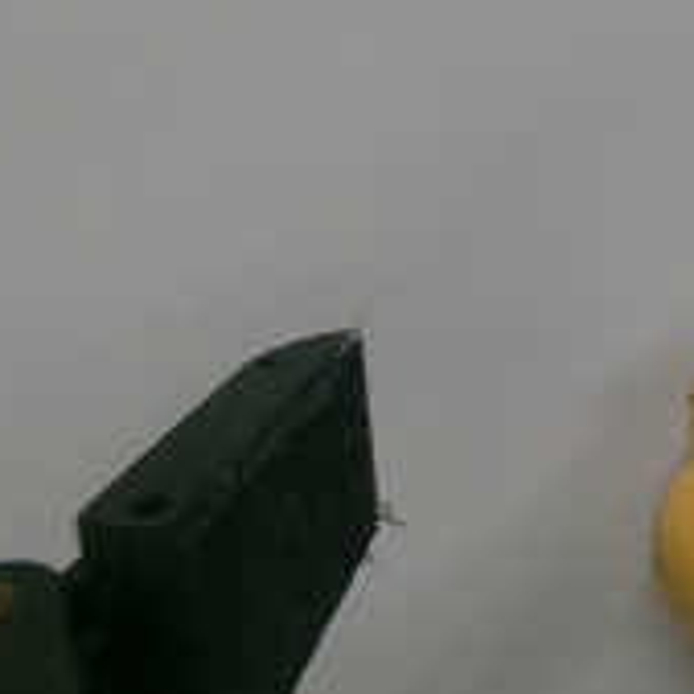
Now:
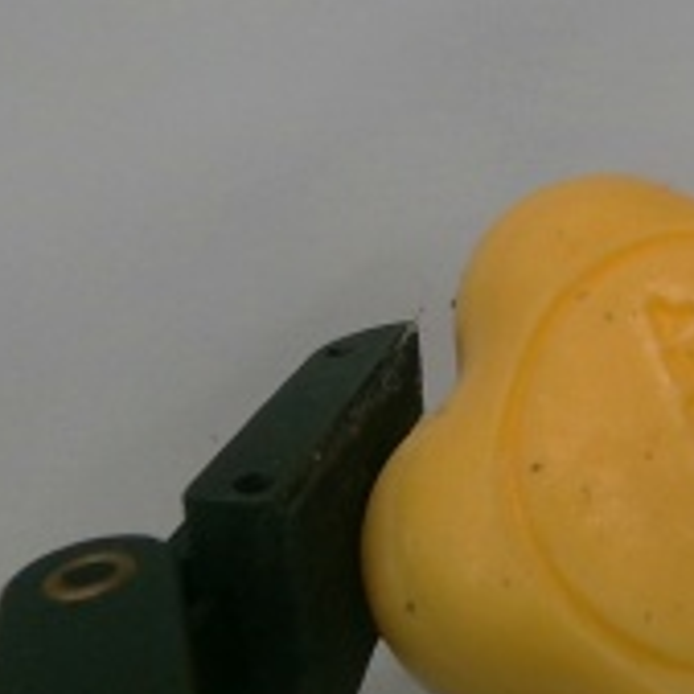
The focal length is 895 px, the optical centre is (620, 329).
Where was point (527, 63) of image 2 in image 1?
[502, 205]
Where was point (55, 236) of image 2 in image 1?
[62, 354]
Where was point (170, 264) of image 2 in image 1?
[167, 382]
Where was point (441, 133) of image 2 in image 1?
[421, 266]
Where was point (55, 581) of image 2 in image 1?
on the gripper
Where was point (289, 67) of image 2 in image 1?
[286, 204]
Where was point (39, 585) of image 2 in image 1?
on the gripper
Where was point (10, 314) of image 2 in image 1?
[15, 426]
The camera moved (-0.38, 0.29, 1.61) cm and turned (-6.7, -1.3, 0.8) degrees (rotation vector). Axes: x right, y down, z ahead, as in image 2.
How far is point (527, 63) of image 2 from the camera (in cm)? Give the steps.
In image 1: (502, 205)
Lens distortion: small
With the camera's turn undone = (502, 205) rotated by (6.7, 1.3, -0.8) degrees = (518, 98)
Shift in y = 98 - 63 = 35 px
Pixels from centre = 98 - 329 = -231 px
Depth = (focal length × move down - pixels from centre × move ahead) / shift = (895 × 0.29 - (-231) × 1.61) / 35 = (259.55 - (-371.91)) / 35 = 631.46 / 35 = 18.0 cm
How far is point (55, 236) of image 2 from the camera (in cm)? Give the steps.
In image 1: (62, 354)
Lens distortion: small
With the camera's turn undone = (62, 354) rotated by (6.7, 1.3, -0.8) degrees = (88, 257)
Shift in x = 88 - 55 = 33 px
Pixels from centre = 88 - 620 = -532 px
Depth = (focal length × move right - pixels from centre × move ahead) / shift = (895 × (-0.38) - (-532) × 1.61) / 33 = (-340.1 - (-856.52)) / 33 = 516.42 / 33 = 15.6 cm
